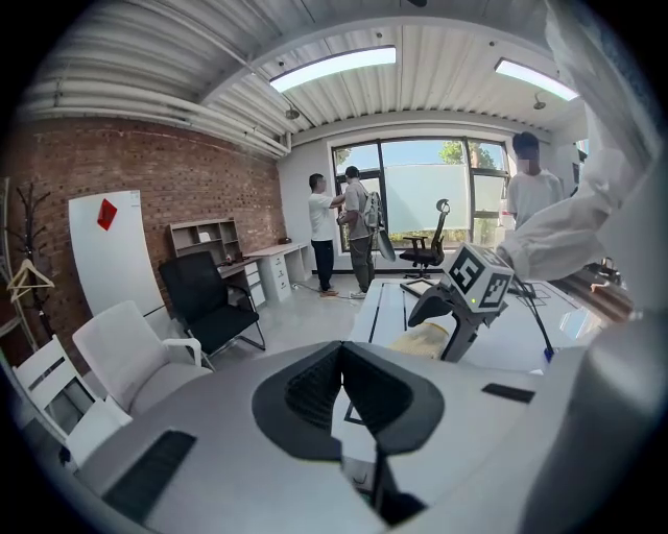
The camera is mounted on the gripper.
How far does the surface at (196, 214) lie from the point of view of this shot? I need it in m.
1.47
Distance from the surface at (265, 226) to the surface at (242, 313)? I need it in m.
1.97
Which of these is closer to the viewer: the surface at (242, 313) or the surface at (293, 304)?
surface at (242, 313)
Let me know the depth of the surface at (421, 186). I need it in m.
2.59
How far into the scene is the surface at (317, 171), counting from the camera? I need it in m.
2.74
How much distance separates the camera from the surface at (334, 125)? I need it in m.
2.27
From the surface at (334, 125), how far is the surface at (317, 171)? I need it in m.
0.91
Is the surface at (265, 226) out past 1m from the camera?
yes
